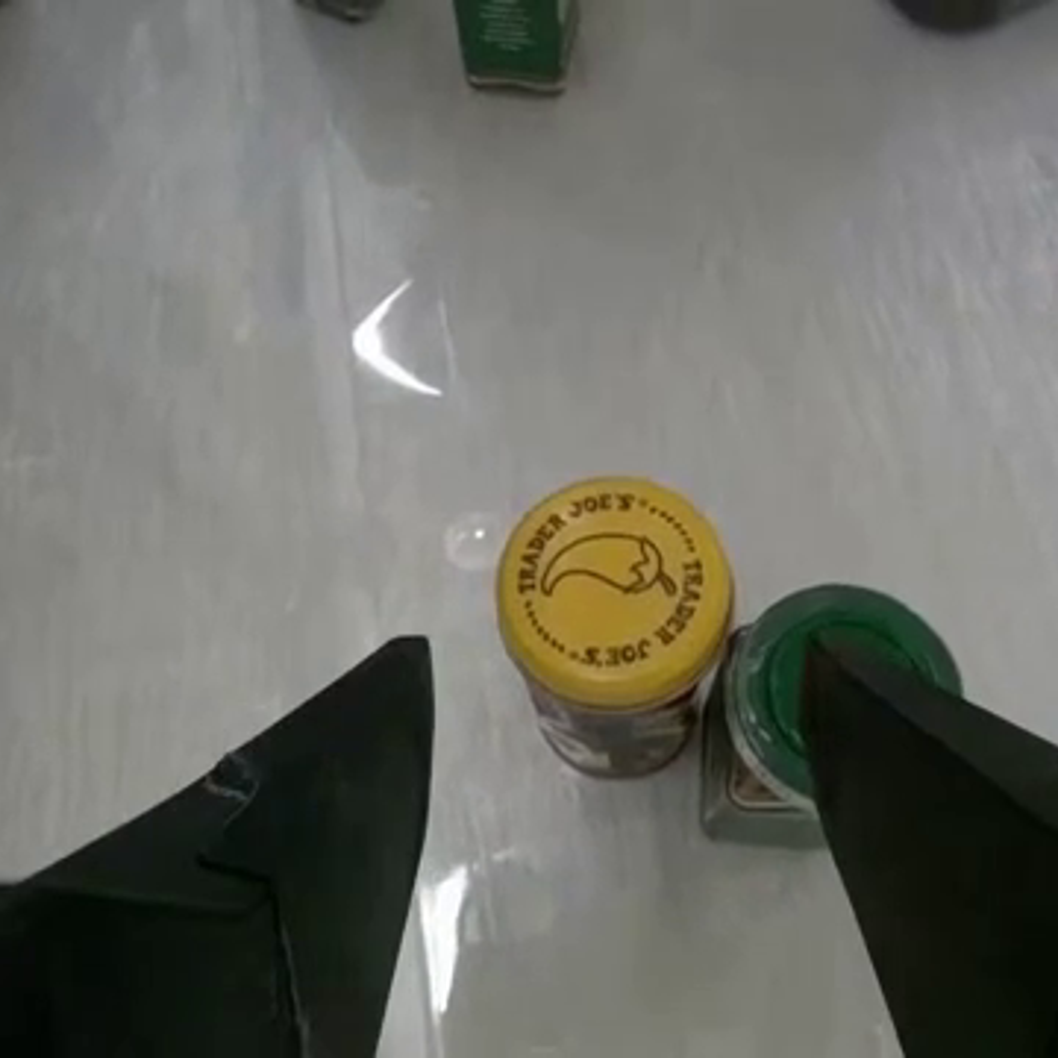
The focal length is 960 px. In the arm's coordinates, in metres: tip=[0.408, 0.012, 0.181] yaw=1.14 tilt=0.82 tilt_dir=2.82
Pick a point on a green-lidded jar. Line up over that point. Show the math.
Green-lidded jar: pixel (774, 686)
Going straight down, the gripper lands at: (654, 867)
Error right in the picture: about 0.025 m
Error up in the picture: about 0.022 m
Picture right, in the arm's axes = (cos(yaw), sin(yaw)) = (cos(1.14), sin(1.14)) = (0.418, 0.909)
Picture up, in the arm's axes = (-sin(yaw), cos(yaw)) = (-0.909, 0.418)
Move = error right * picture right + error up * picture up = 0.025 * (0.418, 0.909) + 0.022 * (-0.909, 0.418) = (-0.010, 0.032) m
New position = tip + move = (0.408, 0.012) + (-0.010, 0.032) = (0.398, 0.044) m
Length of the move = sqrt((-0.010)^2 + 0.032^2) = 0.034 m
Lined up before moving (within 0.02 m)? 0.034 >= 0.02, so no
